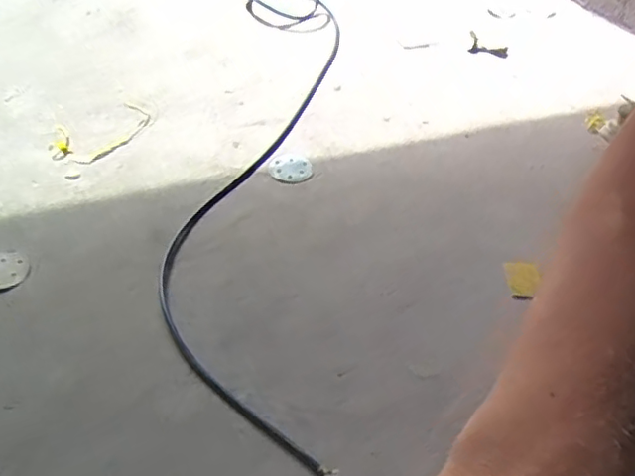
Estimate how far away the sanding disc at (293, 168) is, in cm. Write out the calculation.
Opposite edges: (268, 168), (312, 168)
True span ≈ 11.6 cm
Span in pixels = 312 - 268 = 44 px
Focal length ≈ 600 px
Distance from the camera = focal length · true span / span in pixels = 600 · 11.6 / 44 = 158.2 cm
